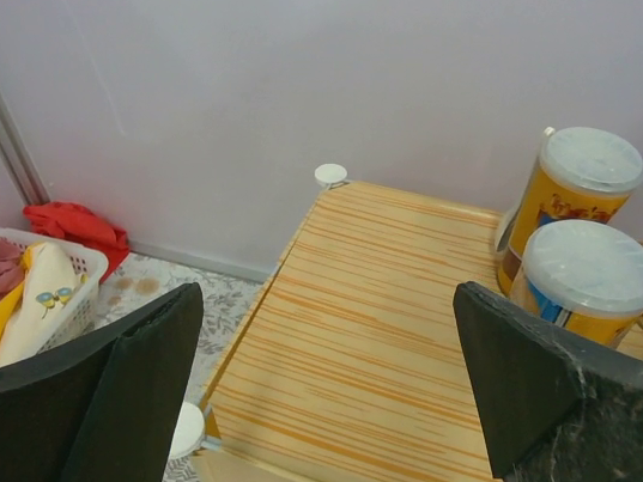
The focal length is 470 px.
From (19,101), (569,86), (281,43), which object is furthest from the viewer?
(19,101)

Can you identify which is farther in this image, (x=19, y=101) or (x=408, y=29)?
(x=19, y=101)

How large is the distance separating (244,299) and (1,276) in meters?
0.351

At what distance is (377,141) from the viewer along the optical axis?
2.001 feet

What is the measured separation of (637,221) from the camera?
57.9 centimetres

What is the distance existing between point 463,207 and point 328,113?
228mm

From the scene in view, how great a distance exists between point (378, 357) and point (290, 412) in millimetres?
80

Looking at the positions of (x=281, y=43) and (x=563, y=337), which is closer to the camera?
(x=563, y=337)

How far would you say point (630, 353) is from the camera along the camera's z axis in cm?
36.2

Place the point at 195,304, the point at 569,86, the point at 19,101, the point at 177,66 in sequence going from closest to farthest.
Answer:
the point at 195,304 → the point at 569,86 → the point at 177,66 → the point at 19,101

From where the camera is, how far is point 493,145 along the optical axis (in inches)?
22.40

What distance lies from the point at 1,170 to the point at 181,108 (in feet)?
1.278

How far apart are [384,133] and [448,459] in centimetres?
40.7

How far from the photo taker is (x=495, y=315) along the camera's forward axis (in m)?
0.111

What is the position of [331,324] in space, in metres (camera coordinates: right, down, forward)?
(0.008, 0.068, 0.382)

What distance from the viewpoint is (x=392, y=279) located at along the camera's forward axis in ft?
1.363

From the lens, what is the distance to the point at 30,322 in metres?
0.614

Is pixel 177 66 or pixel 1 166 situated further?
pixel 1 166

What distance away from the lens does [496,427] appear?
0.370ft

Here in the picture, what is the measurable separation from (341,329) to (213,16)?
414mm

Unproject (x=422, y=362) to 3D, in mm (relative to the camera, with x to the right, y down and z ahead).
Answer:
(77, 94, 360)

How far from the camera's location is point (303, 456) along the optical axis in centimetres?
30.8

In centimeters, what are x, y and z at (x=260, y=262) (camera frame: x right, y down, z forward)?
(-10.8, 3.8, 83.8)
